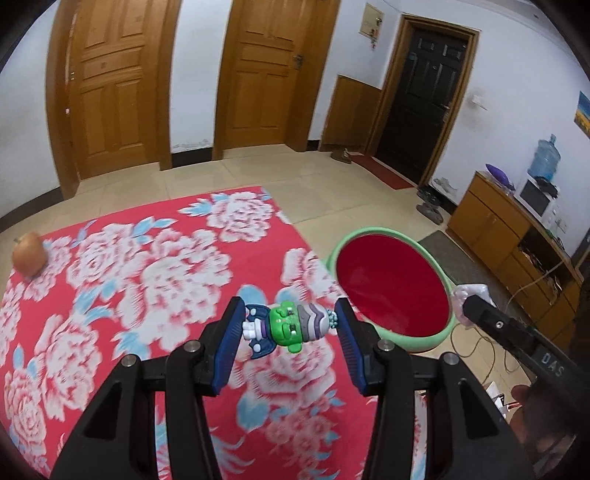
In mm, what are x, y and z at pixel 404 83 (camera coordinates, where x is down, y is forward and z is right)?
(-1901, 1940, 1332)

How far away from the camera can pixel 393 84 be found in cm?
199.1

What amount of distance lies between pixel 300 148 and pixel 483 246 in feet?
6.307

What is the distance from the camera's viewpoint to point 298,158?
206.0 centimetres

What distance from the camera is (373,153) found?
2.649 m

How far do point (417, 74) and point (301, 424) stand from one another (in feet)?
9.869

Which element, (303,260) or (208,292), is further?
(303,260)

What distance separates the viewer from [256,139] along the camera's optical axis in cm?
207.6

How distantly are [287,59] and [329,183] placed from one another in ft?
4.260

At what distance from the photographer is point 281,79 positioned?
1750mm

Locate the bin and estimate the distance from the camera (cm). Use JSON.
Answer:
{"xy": [424, 342], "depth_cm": 24.2}

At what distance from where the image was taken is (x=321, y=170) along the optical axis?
193.9cm

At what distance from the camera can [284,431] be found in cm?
14.9

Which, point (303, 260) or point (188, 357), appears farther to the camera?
point (303, 260)

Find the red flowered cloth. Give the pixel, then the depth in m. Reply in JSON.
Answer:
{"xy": [148, 281], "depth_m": 0.235}

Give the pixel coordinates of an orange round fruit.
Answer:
(28, 254)

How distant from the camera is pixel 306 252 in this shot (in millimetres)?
325

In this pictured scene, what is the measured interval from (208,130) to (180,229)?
1590 millimetres

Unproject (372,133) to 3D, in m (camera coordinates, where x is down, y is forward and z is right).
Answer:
(-1.363, 2.434, 0.999)

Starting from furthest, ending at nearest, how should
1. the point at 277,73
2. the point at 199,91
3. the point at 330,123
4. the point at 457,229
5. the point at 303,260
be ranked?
the point at 330,123, the point at 277,73, the point at 457,229, the point at 199,91, the point at 303,260
